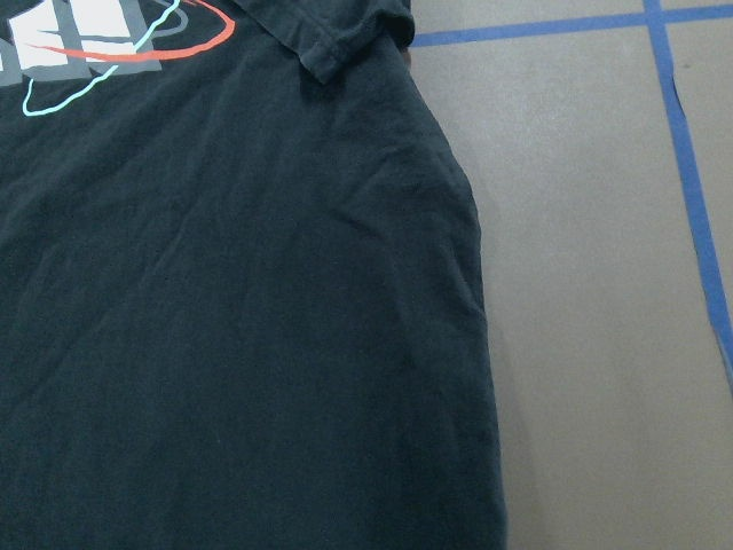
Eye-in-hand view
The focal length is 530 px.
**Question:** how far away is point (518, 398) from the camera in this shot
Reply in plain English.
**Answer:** Estimated at 10.3 inches.

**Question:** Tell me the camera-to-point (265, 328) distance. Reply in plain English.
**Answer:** Maybe 11.4 inches.

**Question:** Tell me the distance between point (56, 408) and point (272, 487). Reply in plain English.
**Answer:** Around 5.1 inches, point to point.

